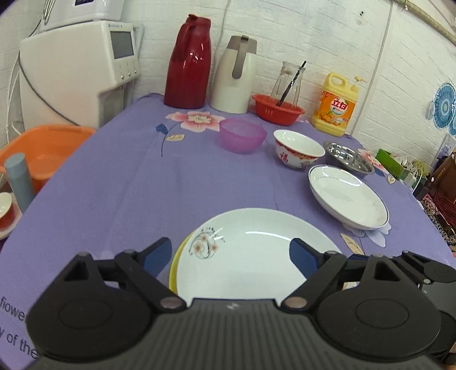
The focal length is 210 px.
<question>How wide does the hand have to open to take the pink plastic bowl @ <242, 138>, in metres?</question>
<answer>0.089 metres</answer>
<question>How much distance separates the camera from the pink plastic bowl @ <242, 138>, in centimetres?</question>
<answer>39.3 centimetres</answer>
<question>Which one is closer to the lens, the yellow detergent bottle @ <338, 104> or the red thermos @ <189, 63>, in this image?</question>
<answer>the red thermos</answer>
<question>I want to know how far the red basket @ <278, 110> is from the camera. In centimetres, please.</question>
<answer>61.4 centimetres</answer>
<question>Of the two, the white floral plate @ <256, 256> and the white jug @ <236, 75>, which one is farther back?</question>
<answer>the white jug</answer>
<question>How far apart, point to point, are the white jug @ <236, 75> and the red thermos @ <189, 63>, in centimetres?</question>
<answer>14.7 centimetres</answer>
